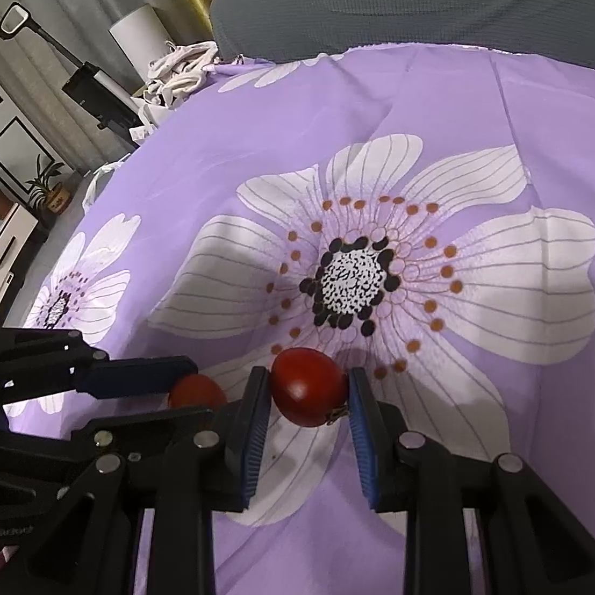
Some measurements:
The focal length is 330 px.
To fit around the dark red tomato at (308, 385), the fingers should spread 2.9 cm.
